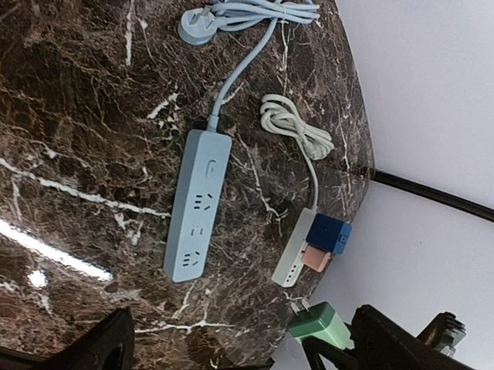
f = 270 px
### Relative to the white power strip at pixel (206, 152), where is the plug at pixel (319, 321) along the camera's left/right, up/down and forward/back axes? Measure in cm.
Right by 9.9cm, down by 14.5cm, back by 7.4cm

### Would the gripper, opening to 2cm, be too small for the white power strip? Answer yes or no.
Yes

